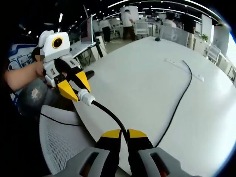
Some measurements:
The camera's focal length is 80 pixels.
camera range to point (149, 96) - 30.2cm
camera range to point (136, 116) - 26.2cm
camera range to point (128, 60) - 50.3cm
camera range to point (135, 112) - 27.1cm
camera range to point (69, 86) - 11.9cm
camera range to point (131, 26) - 246.8cm
